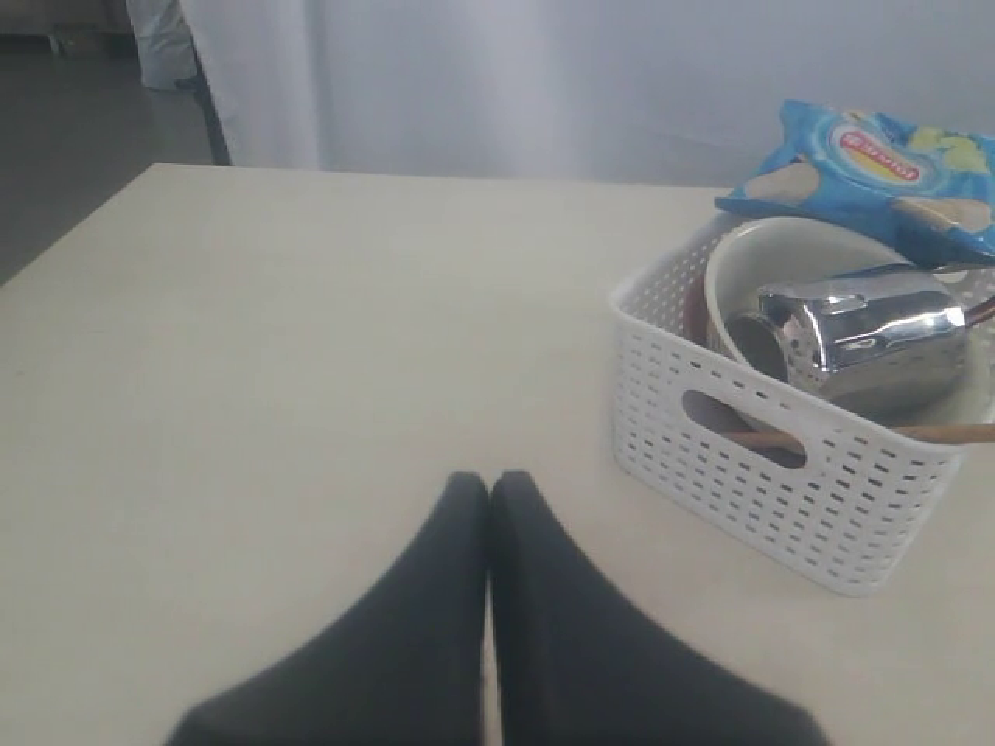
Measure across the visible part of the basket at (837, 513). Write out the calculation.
Actual size ~ 15.7 cm
Edges: (624, 284), (896, 564)
Apparent size = sqrt((896 - 624)**2 + (564 - 284)**2) = 390 px
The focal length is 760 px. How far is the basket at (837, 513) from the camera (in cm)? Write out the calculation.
Depth = focal length * actual size / apparent size = 760 * 15.7 / 390 = 30.6 cm
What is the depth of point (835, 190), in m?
0.376
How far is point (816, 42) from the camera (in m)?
0.855
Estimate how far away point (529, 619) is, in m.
0.074
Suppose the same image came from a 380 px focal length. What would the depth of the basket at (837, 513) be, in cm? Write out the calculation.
Depth = focal length * actual size / apparent size = 380 * 15.7 / 390 = 15.3 cm
